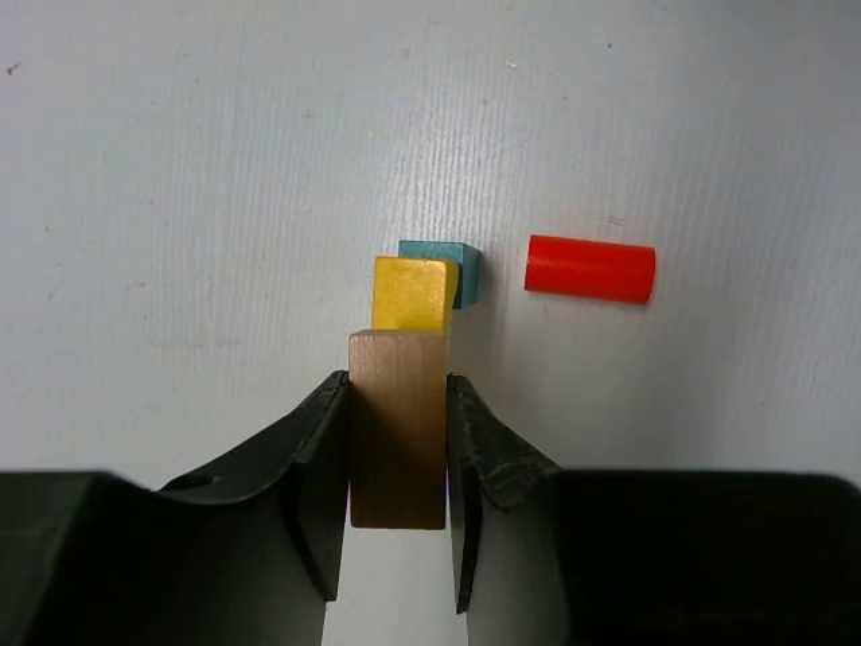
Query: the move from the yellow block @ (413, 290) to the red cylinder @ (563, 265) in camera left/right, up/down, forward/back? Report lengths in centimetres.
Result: 6.0 cm right / 1.3 cm up / 4.2 cm forward
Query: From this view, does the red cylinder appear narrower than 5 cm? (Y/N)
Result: Y
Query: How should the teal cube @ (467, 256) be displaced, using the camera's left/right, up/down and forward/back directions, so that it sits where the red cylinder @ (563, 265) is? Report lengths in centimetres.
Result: 4.0 cm right / 0.3 cm down / 0.9 cm forward
